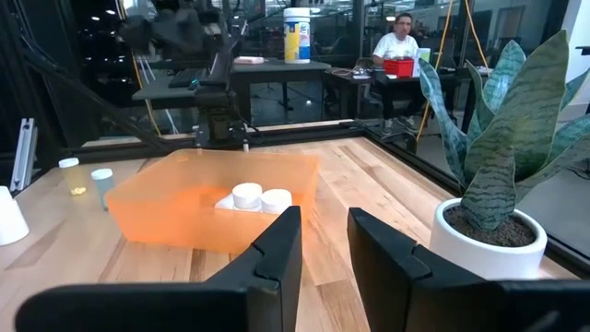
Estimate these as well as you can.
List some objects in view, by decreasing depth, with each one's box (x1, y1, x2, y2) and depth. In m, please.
red box: [384, 59, 414, 77]; 2.544 m
white round container: [283, 7, 311, 64]; 1.250 m
small yellow vial: [59, 158, 87, 196]; 0.506 m
orange plastic bin: [106, 149, 319, 254]; 0.487 m
white cup: [0, 186, 30, 245]; 0.392 m
white round container: [232, 183, 263, 210]; 0.354 m
white round container: [262, 189, 292, 214]; 0.338 m
white round container: [429, 198, 548, 279]; 0.256 m
potted snake plant: [419, 30, 590, 279]; 0.227 m

